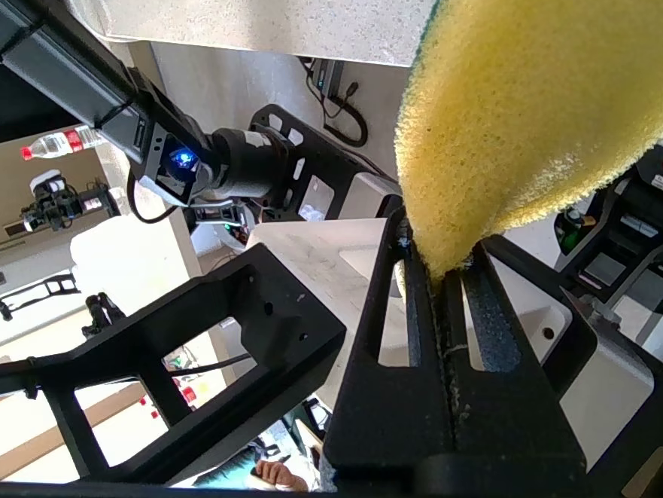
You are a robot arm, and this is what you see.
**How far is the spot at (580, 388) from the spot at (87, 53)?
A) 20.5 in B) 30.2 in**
A

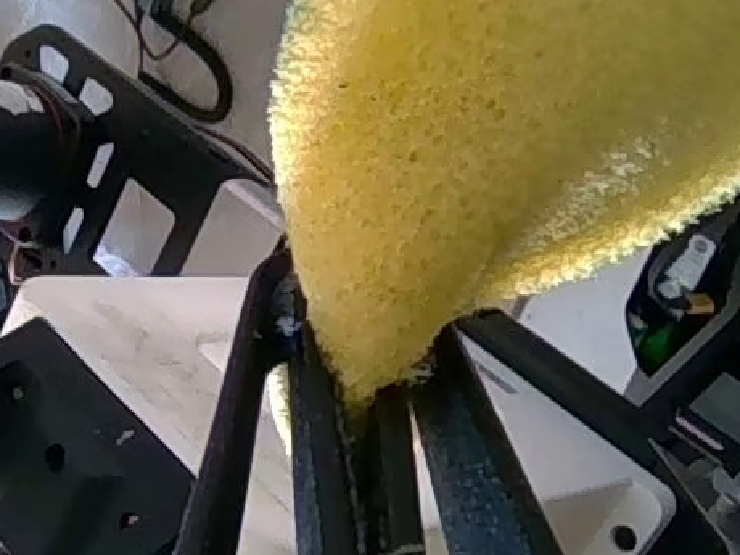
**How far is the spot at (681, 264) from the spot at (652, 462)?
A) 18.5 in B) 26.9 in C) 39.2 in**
B

